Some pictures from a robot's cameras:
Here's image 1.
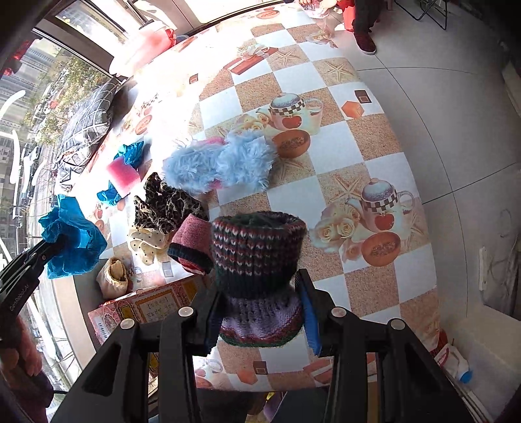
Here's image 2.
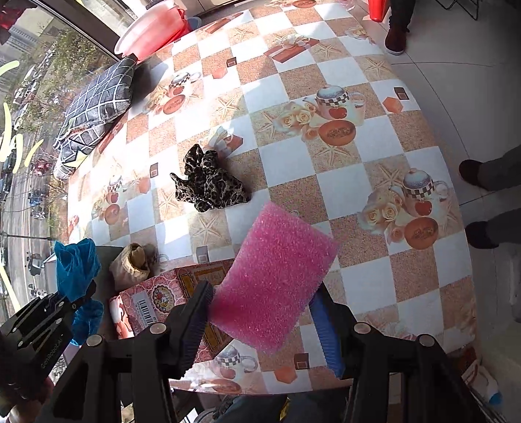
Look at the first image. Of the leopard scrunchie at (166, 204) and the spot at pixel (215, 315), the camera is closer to the spot at pixel (215, 315).
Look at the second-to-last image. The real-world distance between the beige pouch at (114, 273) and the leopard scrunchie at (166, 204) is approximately 17 centimeters.
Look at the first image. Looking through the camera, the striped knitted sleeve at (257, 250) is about 8 centimeters away.
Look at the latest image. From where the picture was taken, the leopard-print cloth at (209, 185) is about 28 centimeters away.
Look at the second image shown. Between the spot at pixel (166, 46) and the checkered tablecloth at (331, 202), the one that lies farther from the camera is the spot at pixel (166, 46).
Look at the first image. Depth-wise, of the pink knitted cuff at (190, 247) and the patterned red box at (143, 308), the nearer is the patterned red box.
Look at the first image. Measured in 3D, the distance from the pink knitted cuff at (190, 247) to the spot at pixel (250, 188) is 10 centimeters.
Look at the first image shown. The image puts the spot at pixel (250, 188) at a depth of 25 centimeters.
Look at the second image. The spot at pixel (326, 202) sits 28 centimeters from the camera.
